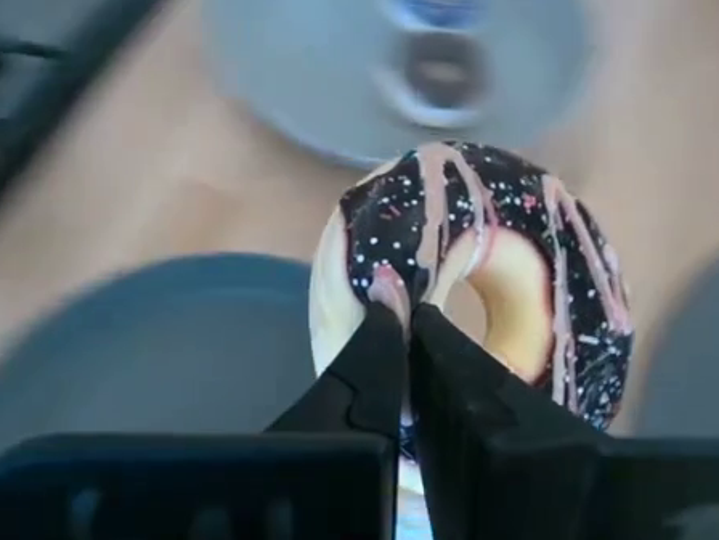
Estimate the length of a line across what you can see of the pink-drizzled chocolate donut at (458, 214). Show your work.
Actual size: about 7.4 cm
Opposite edges: (321, 242), (626, 303)
Size in the image = sqrt((626 - 321)^2 + (303 - 242)^2) = 311 px
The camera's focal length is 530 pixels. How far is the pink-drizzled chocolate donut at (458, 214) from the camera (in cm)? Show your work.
Depth = focal length * actual size / size in the image = 530 * 7.4 / 311 = 12.6 cm
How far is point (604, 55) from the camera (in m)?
0.285
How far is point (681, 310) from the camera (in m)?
0.227
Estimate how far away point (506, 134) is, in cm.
24.4
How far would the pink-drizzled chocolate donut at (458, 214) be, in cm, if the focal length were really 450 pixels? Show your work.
Depth = focal length * actual size / size in the image = 450 * 7.4 / 311 = 10.7 cm
